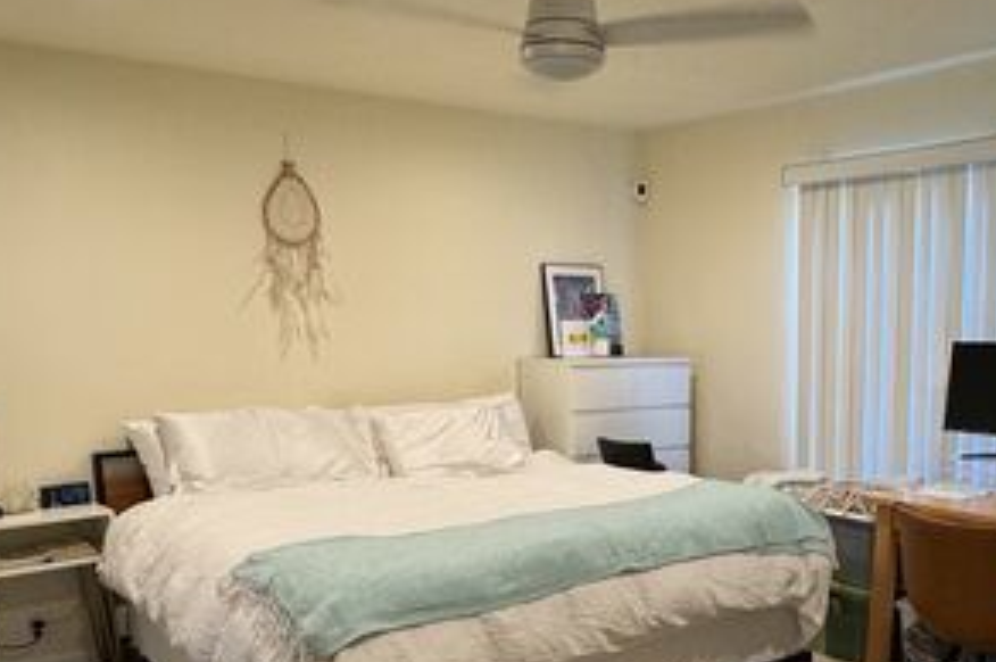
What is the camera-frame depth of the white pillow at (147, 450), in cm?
373.4
